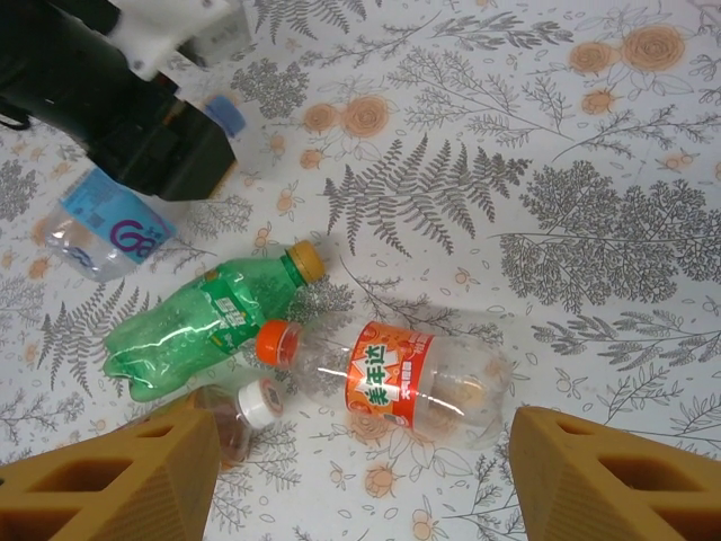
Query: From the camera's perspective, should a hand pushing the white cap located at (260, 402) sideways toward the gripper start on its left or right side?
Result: Left.
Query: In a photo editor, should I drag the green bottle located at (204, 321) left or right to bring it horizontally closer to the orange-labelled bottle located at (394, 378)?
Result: Right.
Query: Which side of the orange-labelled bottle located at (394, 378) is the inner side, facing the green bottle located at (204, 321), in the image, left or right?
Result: Left.
